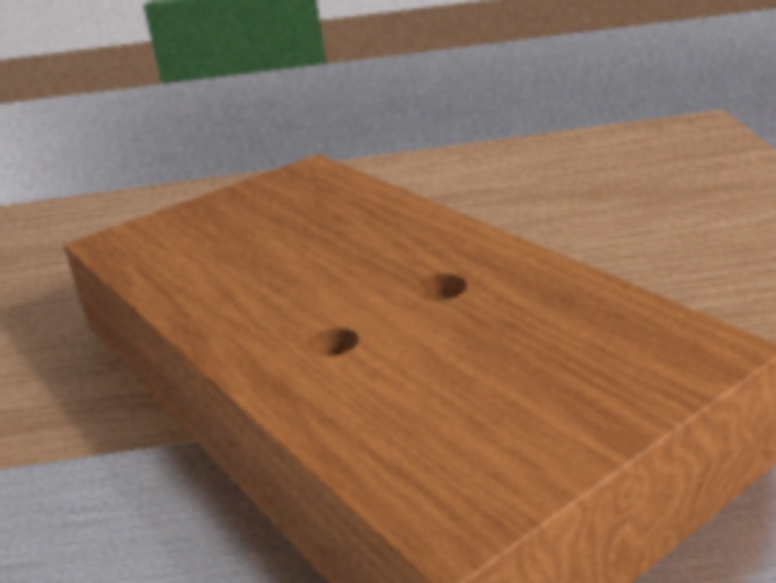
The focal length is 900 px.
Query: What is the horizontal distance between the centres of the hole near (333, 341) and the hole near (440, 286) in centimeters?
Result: about 4 centimeters
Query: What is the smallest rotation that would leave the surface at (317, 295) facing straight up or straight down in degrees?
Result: about 0°
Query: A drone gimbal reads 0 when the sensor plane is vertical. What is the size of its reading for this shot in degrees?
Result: about 29°
